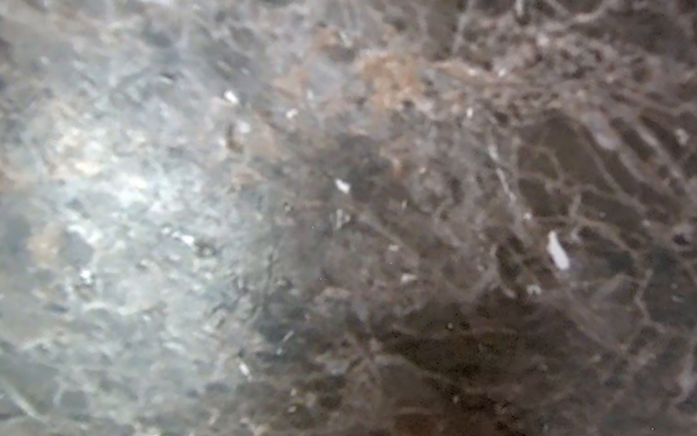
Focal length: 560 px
What depth does the camera see the surface at [395, 384] at?
1. 13.3 centimeters 2. 9.5 centimeters
=> 2
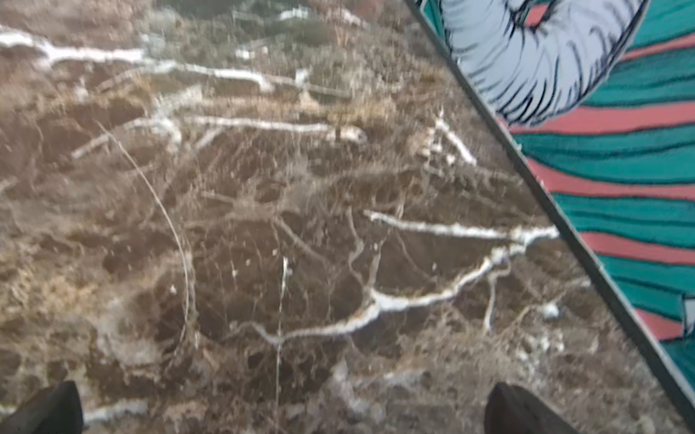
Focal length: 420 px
What depth does the camera see the surface at [684, 74] at?
1. 40.4 centimeters 2. 27.5 centimeters
=> 2
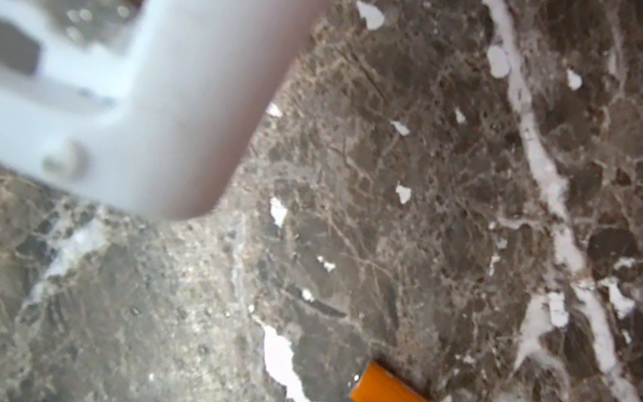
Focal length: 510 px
What depth does the camera see the surface at [444, 156] at?
1. 13.3 centimeters 2. 26.6 centimeters 3. 6.7 centimeters
=> 1
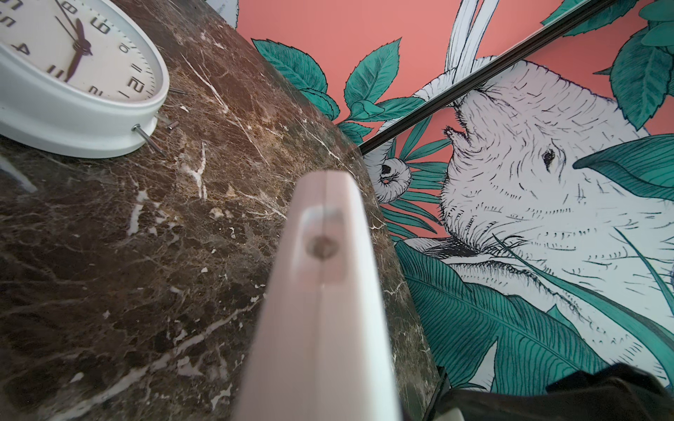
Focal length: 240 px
What depth does the camera see the surface at [131, 81] at?
1. 53.8 centimeters 2. 31.2 centimeters 3. 18.1 centimeters
=> 3
